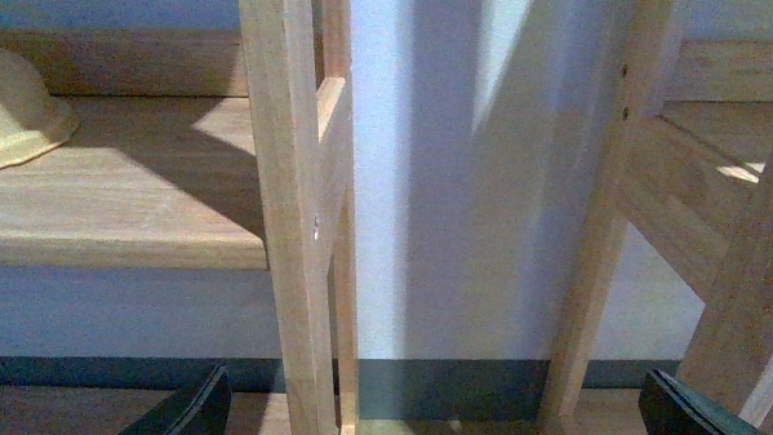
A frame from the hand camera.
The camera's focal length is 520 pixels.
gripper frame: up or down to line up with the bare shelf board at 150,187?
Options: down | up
down
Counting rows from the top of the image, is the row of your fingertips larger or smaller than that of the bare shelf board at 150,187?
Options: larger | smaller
larger
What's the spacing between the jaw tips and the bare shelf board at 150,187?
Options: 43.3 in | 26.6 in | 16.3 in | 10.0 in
10.0 in
